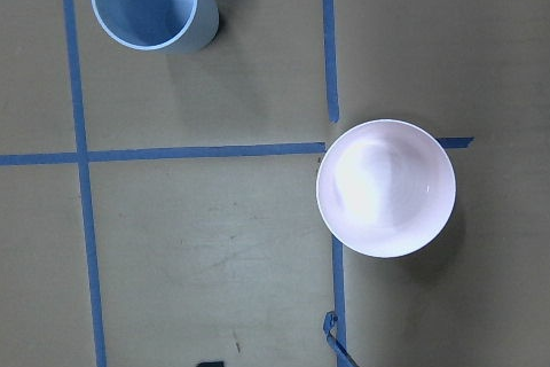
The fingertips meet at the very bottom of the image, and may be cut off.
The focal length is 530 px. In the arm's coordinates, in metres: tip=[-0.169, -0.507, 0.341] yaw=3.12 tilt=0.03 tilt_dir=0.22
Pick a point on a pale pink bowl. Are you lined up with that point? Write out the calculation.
Pale pink bowl: pixel (385, 189)
Spot straight below the gripper: (374, 195)
Offset right in the image ≈ 0.010 m
Offset up in the image ≈ 0.005 m
Image right, in the arm's axes = (cos(yaw), sin(yaw)) = (cos(3.12), sin(3.12)) = (-1.000, 0.022)
Image up, in the arm's axes = (-sin(yaw), cos(yaw)) = (-0.022, -1.000)
Move = offset right * image right + offset up * image up = 0.010 * (-1.000, 0.022) + 0.005 * (-0.022, -1.000) = (-0.010, -0.005) m
Goal = tip + move = (-0.169, -0.507) + (-0.010, -0.005) = (-0.179, -0.512) m
Length of the move = sqrt((-0.010)^2 + (-0.005)^2) = 0.011 m
Lined up (within 0.02 m)? 0.011 < 0.02, so yes
